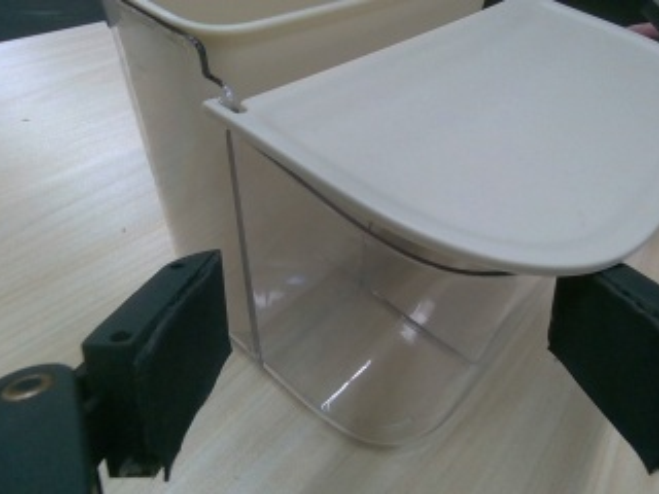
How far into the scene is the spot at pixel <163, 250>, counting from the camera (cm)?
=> The depth is 23.6 cm.
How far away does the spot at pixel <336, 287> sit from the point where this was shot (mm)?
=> It's 226 mm away.
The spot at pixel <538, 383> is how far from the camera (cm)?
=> Approximately 19.7 cm.
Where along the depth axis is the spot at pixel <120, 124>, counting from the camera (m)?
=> It's 0.315 m away.
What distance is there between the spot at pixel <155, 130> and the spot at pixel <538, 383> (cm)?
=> They're about 18.6 cm apart.
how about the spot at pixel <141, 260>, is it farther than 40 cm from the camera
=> No.
